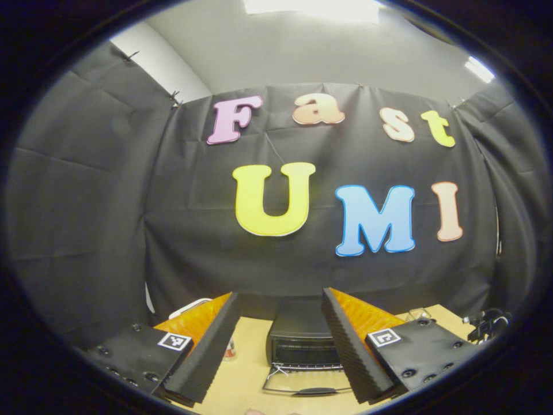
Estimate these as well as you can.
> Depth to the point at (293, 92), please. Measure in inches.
34.1
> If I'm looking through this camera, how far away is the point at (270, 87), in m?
0.907
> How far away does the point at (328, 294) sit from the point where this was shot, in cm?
13.0
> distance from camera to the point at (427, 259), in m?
0.575
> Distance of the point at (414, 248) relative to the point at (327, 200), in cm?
45.7
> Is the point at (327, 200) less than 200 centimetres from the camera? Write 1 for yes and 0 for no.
1
